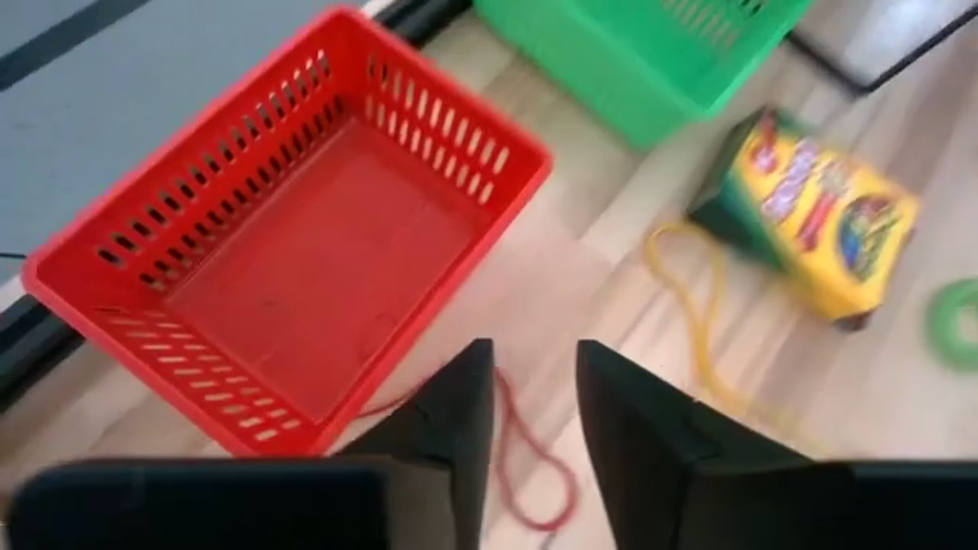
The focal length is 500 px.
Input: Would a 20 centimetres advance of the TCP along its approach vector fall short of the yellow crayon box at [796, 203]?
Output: no
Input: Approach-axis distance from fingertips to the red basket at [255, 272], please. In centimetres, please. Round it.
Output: 11 centimetres
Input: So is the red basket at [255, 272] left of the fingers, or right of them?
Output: left
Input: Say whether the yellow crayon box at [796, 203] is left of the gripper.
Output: no
